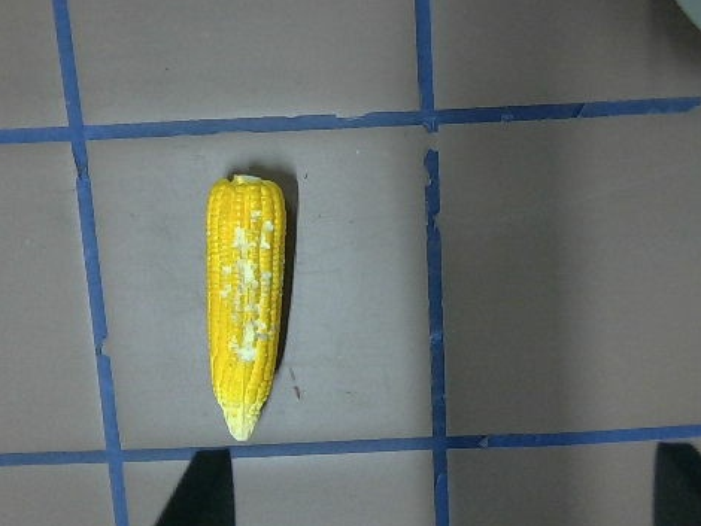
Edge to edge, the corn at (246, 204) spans forty-seven millimetres.
